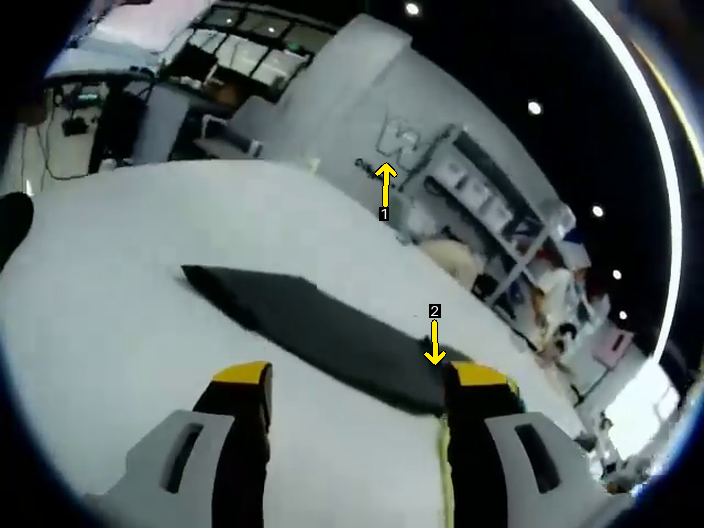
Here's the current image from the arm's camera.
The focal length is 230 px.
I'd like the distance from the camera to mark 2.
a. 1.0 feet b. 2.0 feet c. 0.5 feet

a.

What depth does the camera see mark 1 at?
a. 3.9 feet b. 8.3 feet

b.

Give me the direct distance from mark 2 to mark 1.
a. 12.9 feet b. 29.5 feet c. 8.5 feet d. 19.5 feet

c.

